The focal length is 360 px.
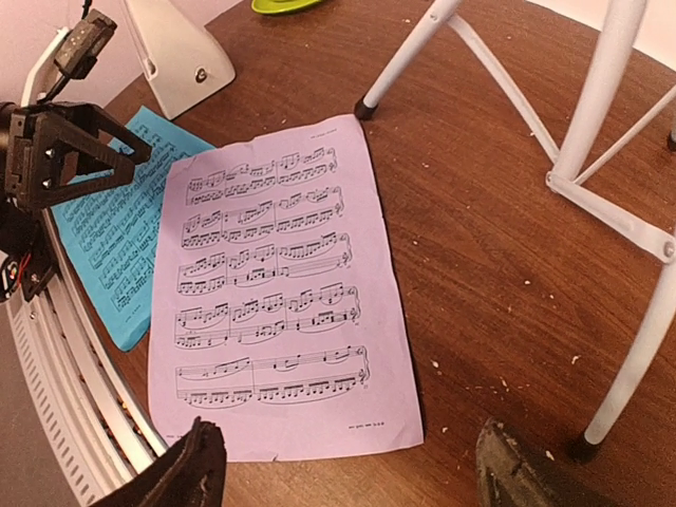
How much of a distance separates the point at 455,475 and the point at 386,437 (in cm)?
5.4

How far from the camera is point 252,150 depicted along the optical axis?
342mm

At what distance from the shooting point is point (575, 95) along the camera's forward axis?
30.8cm

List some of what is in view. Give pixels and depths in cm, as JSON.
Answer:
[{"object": "white metronome", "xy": [174, 54], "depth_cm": 35.0}]

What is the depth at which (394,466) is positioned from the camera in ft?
0.66

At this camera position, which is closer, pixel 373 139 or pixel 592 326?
pixel 592 326

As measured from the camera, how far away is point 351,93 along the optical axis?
1.183ft

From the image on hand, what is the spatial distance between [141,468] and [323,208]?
271 mm

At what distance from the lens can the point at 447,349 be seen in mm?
231

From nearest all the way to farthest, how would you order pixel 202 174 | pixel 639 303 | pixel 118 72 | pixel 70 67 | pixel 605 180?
pixel 70 67 → pixel 639 303 → pixel 605 180 → pixel 202 174 → pixel 118 72

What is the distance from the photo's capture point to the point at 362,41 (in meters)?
0.41

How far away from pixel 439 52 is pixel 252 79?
9.18 inches

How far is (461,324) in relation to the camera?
0.24m

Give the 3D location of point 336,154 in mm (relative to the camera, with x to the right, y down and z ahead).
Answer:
(-6, -88, 320)

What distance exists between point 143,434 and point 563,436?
0.32m

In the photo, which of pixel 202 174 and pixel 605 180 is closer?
pixel 605 180

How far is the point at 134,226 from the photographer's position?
33.7 centimetres

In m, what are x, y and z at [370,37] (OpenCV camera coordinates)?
(0.035, -0.277, 0.408)
